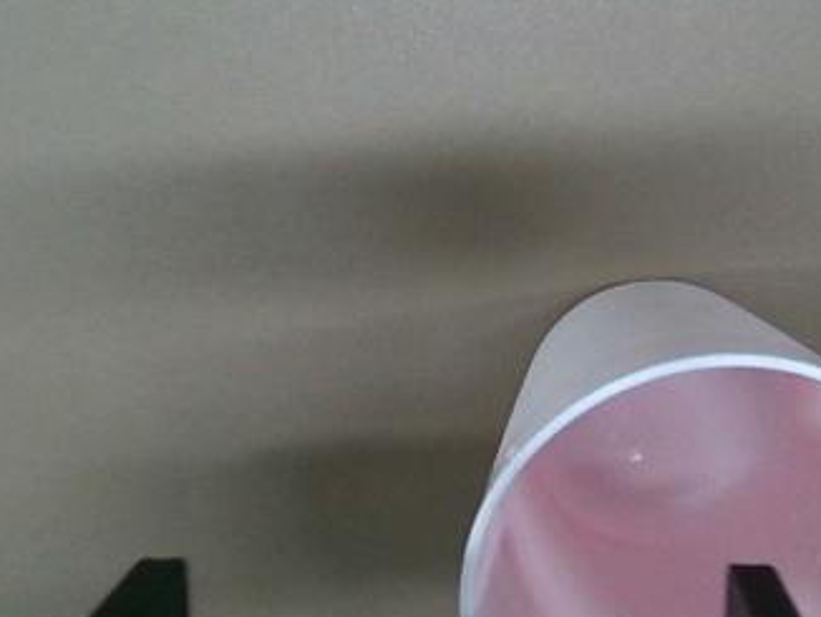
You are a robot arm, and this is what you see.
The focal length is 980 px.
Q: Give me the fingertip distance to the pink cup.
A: 7.5 centimetres
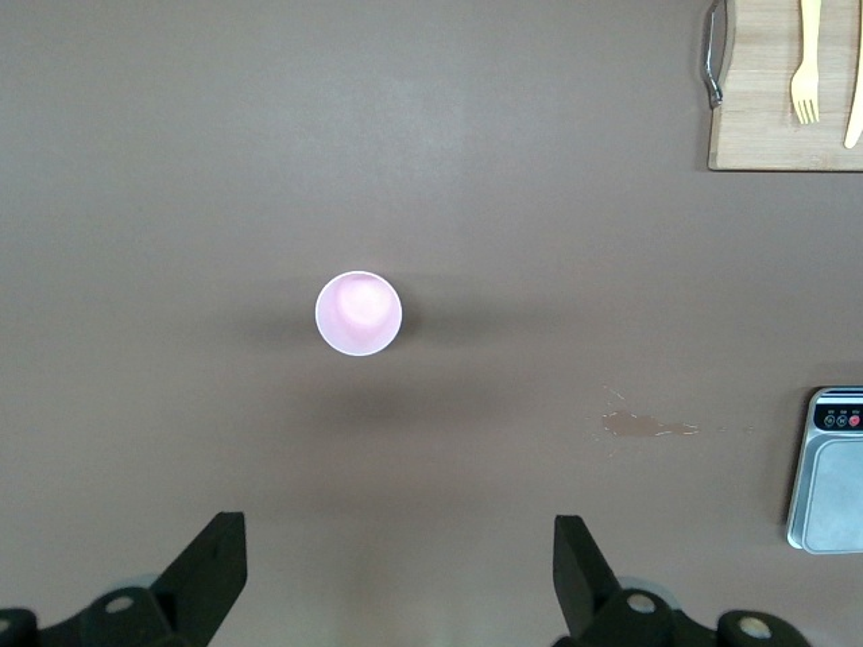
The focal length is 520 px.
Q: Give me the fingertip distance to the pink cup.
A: 38.8 centimetres
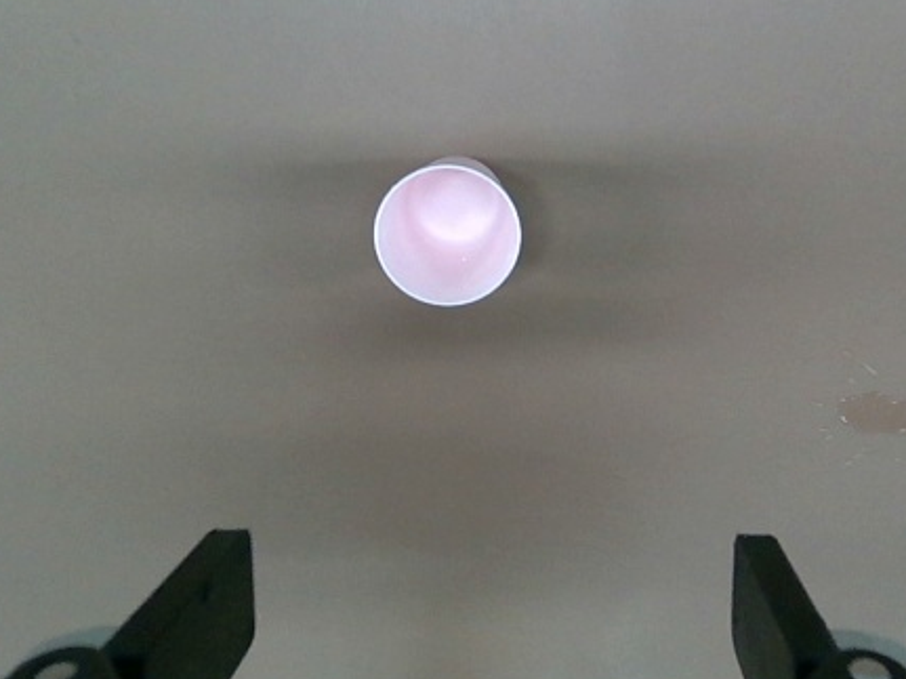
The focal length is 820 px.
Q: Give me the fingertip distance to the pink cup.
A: 34.9 centimetres
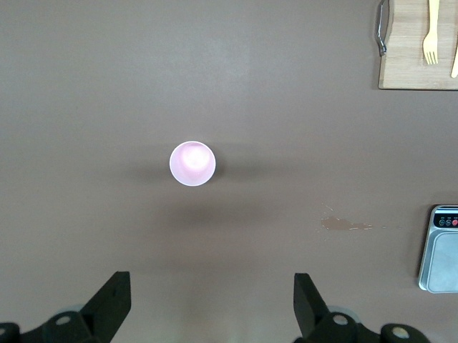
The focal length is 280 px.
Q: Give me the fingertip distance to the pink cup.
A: 38.7 centimetres
